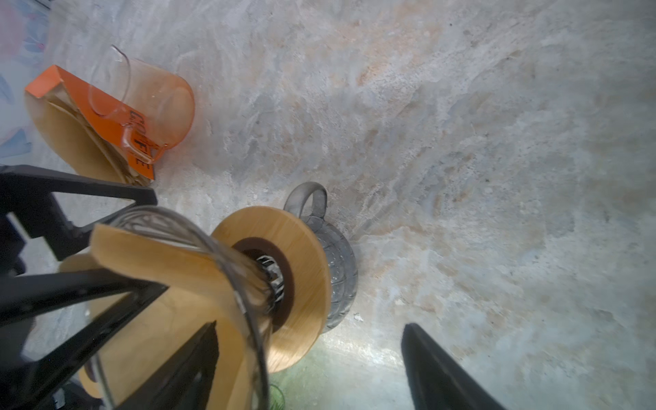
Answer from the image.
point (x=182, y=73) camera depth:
14.0 inches.
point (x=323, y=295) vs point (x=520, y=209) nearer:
Point (x=323, y=295).
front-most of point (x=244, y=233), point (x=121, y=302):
Point (x=121, y=302).
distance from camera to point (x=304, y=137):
10.7 inches.
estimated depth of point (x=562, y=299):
7.0 inches.
